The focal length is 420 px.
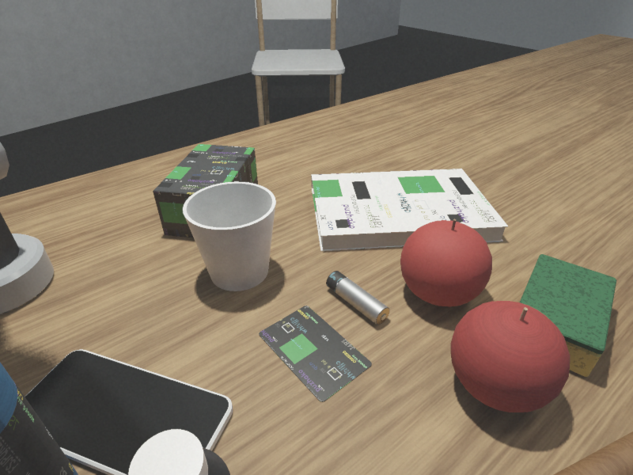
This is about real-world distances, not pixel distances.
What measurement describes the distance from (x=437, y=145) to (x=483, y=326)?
46.1cm

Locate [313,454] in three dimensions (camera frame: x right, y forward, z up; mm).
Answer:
(-2, 277, -144)

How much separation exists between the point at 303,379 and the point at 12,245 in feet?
0.97

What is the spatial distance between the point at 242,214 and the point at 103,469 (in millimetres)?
242

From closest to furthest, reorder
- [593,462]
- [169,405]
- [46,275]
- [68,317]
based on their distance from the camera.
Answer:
[593,462]
[169,405]
[68,317]
[46,275]

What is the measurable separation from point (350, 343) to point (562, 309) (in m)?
0.17

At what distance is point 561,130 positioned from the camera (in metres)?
0.73

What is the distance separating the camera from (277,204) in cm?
53.4

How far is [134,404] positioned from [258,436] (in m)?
0.09

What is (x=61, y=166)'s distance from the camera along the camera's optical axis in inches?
84.77

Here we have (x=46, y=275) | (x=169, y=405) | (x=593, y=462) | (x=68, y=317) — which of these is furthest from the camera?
(x=46, y=275)

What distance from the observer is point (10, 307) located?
1.240ft

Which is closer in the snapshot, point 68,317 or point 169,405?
point 169,405

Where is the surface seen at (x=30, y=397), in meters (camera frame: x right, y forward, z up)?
(-0.207, 0.302, -0.115)

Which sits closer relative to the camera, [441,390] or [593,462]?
[593,462]

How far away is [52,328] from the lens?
1.202 feet

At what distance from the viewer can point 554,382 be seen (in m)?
0.26

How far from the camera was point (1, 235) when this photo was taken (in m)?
0.37

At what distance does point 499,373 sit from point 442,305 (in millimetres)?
103

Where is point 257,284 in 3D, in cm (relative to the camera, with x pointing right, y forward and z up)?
(-5.8, 41.0, -4.6)

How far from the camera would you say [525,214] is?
513 millimetres

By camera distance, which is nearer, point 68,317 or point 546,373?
point 546,373

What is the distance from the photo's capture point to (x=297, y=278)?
16.50 inches
